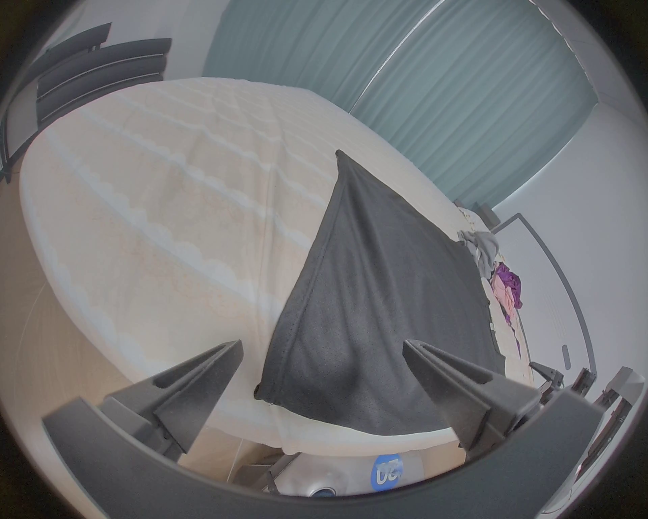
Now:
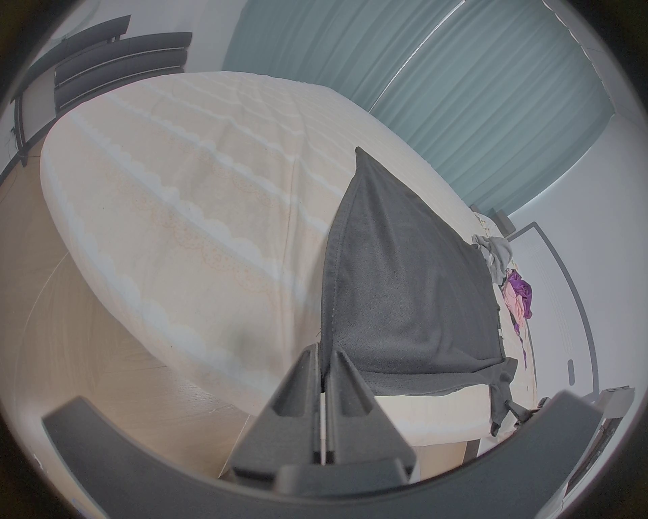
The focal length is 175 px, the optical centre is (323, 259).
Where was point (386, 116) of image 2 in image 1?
[367, 116]
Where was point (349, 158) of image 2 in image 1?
[330, 162]
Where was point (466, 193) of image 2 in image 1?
[450, 189]
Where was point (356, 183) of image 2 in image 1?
[339, 190]
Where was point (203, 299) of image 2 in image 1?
[177, 330]
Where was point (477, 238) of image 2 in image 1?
[463, 234]
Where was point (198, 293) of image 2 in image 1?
[172, 324]
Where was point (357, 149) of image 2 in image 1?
[338, 152]
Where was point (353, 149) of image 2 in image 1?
[334, 152]
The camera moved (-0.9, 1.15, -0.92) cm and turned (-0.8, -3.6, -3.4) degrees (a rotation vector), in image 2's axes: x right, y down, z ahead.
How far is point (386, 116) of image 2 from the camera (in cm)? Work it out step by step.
Match in image 1: (367, 116)
Lens distortion: too large to triangulate
Depth: about 114.6 cm
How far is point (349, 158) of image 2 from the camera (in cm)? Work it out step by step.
Match in image 1: (330, 162)
Lens distortion: too large to triangulate
Depth: about 30.9 cm
